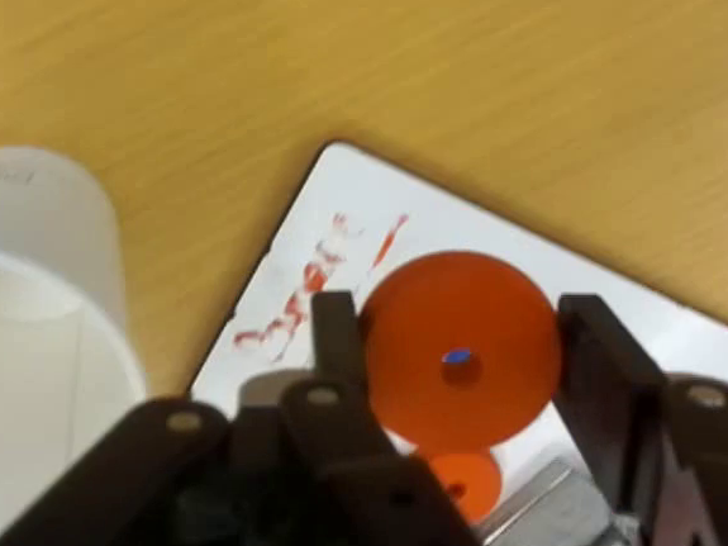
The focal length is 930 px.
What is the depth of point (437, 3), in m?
0.28
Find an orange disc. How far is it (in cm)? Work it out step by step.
Position in the image: (458, 319)
Opposite edges: (450, 253), (474, 450)
Apparent size = √((474 - 450)² + (450 - 253)²) = 198 px
Physical size ≈ 3.5 cm
Depth = focal length × physical size / apparent size = 930 × 3.5 / 198 = 16.4 cm
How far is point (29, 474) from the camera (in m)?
0.25
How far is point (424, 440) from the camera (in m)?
0.17
